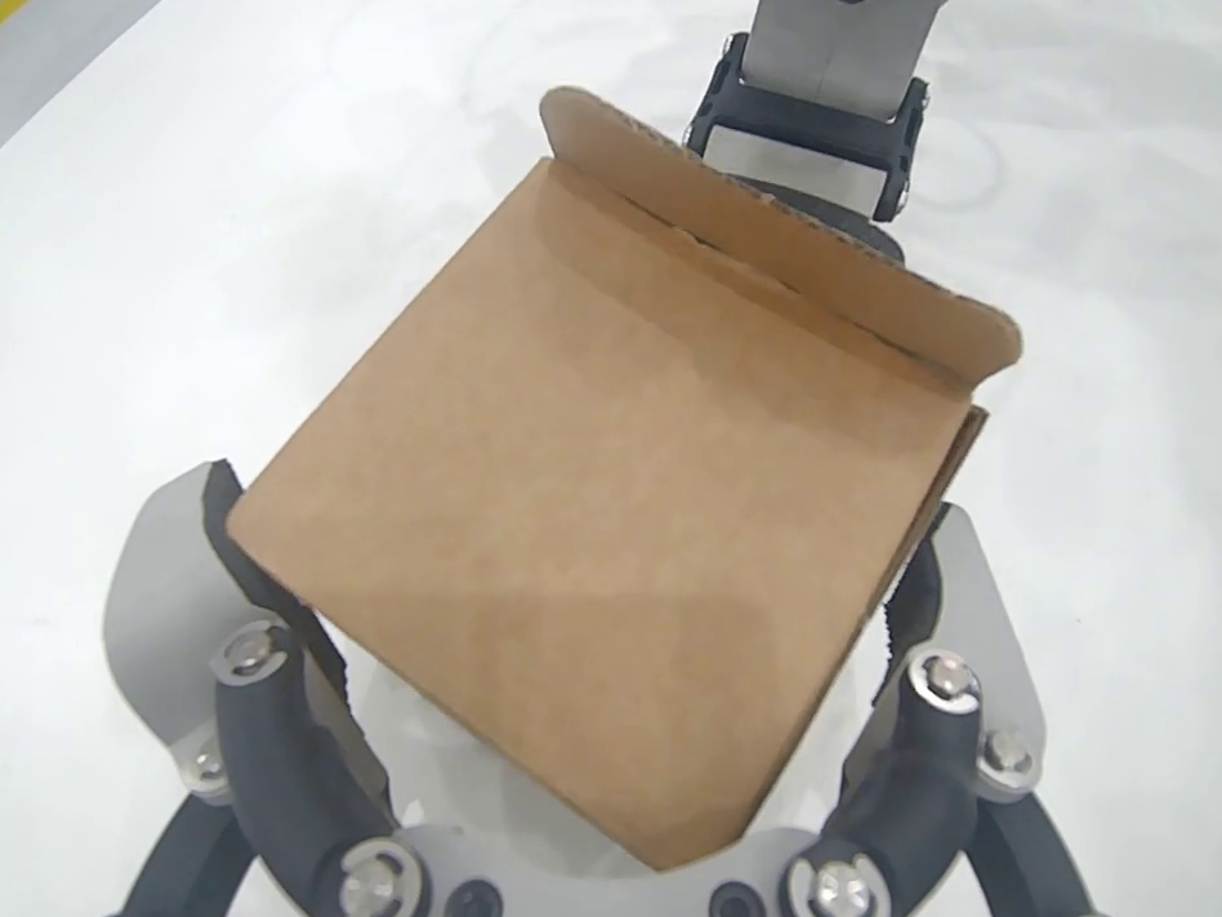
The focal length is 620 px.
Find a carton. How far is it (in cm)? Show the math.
Pixel: (602, 511)
Opposite edges: (453, 715), (822, 229)
Span in the image = √((822 - 453)² + (715 - 229)²) = 610 px
Real span ≈ 8.9 cm
Depth = focal length × real span / span in the image = 620 × 8.9 / 610 = 9.0 cm
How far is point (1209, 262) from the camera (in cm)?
24.6
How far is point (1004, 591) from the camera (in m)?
0.17
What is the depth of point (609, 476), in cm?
9.4
